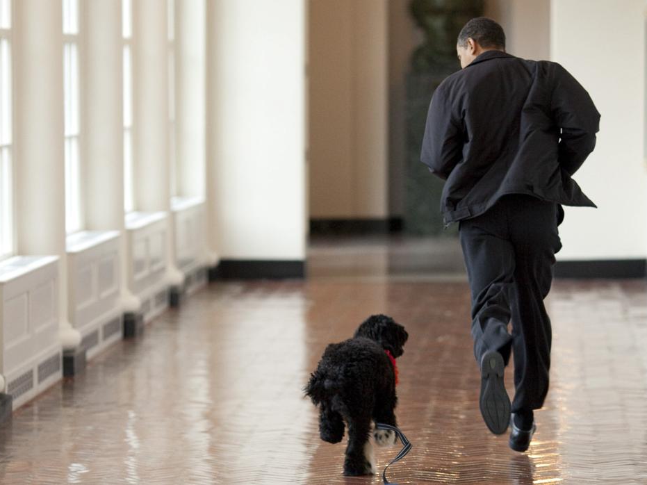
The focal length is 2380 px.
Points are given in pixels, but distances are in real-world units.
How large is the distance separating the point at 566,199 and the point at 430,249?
1831 cm

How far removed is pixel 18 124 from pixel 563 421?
373 centimetres

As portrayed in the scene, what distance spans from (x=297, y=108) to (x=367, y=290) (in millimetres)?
2059

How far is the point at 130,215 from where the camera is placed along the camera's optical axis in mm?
18229

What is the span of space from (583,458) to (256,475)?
56.6 inches

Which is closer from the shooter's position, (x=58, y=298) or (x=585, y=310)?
(x=58, y=298)

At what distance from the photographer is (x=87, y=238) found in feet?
50.4

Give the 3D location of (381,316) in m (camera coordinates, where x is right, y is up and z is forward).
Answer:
(0.23, -0.29, 9.40)

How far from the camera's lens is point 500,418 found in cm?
844

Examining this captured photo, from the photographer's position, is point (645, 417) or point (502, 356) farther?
point (645, 417)

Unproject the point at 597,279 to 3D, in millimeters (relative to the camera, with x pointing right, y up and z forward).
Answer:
(2513, -341, 21791)

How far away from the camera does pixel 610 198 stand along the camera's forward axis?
71.3 ft

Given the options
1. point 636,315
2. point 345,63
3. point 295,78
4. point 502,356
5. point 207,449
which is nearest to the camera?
point 502,356

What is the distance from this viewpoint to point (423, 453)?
33.7 ft

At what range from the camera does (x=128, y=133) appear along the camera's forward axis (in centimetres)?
1790

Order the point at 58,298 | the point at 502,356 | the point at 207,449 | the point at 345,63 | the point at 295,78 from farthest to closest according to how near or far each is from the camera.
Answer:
the point at 345,63, the point at 295,78, the point at 58,298, the point at 207,449, the point at 502,356

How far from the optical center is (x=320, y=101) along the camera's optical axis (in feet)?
102

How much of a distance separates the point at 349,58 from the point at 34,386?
18252 mm

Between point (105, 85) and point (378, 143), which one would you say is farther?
point (378, 143)

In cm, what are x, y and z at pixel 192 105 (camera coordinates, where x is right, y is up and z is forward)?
(-118, 123, 2135)

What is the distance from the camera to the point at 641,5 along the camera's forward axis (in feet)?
70.0

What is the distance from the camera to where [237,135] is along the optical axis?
72.2 ft

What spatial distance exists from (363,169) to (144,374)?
1735 centimetres
